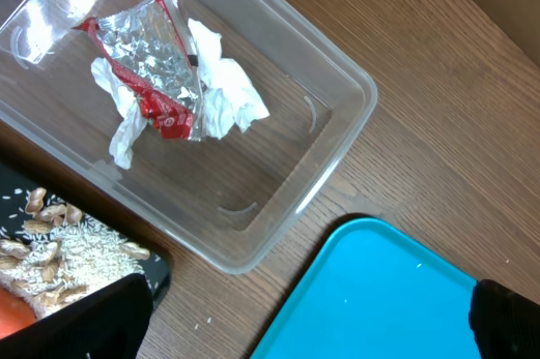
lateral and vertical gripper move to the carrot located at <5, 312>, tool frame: 261 mm to the left / 160 mm down.
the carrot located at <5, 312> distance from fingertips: 333 mm.
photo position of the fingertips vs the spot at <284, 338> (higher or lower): Higher.
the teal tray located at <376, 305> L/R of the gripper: Right.
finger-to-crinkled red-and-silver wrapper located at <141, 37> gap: 266 mm.
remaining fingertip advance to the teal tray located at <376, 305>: 194 mm.
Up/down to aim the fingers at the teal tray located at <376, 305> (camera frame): Down.
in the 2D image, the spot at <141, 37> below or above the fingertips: Above.
